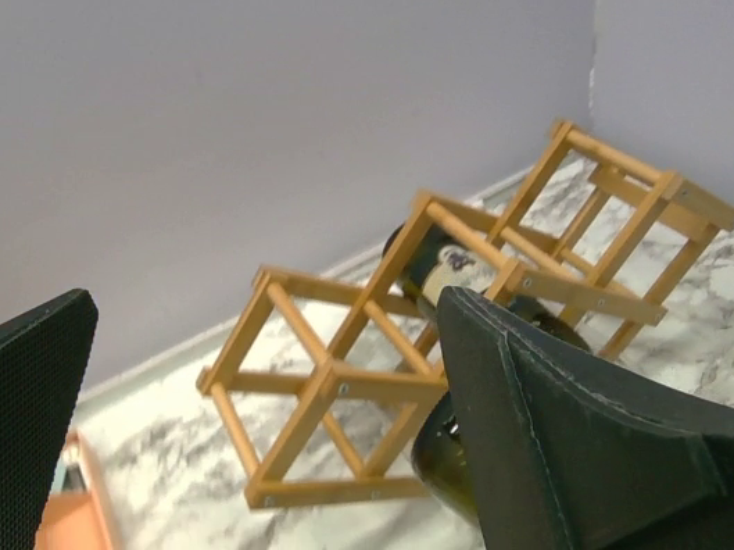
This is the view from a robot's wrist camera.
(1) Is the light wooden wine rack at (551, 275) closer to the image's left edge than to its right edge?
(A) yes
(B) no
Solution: B
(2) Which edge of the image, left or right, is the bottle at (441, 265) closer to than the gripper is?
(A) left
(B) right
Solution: B
